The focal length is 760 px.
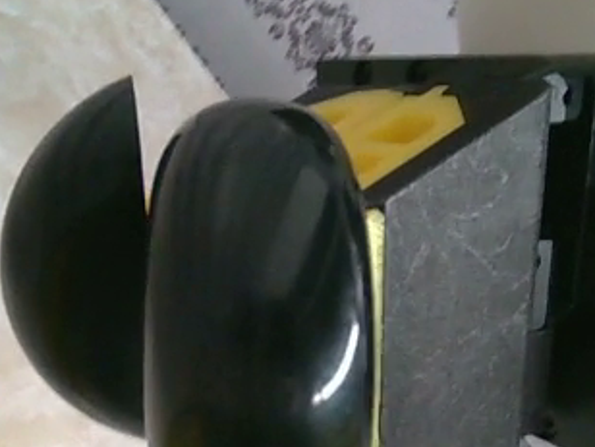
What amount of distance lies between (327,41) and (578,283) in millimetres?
585

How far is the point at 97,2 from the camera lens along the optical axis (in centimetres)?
58.1

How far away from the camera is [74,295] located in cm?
9.2

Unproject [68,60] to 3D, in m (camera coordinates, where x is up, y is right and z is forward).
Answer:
(0.107, -0.152, 0.512)

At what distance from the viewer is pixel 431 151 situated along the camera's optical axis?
0.104 m

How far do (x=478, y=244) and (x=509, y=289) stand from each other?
0.40 inches

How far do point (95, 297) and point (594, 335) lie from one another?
0.083 metres

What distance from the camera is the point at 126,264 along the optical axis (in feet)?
0.309

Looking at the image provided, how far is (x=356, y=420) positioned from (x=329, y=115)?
0.067m

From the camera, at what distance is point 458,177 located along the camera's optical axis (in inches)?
3.98

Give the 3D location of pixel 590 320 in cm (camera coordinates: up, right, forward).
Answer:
(-1.7, 5.0, 13.1)

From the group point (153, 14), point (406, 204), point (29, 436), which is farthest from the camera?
point (153, 14)

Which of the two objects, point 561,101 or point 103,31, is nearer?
point 561,101

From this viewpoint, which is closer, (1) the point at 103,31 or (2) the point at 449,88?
(2) the point at 449,88

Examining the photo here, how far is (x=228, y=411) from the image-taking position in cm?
7.9

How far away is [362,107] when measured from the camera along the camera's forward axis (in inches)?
5.27

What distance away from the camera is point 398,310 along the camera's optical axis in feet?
0.323

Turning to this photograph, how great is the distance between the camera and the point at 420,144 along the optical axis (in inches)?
4.27

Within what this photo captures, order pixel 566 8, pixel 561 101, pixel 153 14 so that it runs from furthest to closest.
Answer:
pixel 153 14, pixel 566 8, pixel 561 101

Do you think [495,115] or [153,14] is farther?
[153,14]

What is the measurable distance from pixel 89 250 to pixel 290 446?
3.4cm

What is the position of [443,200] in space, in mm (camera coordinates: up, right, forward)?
(3, 19, 100)
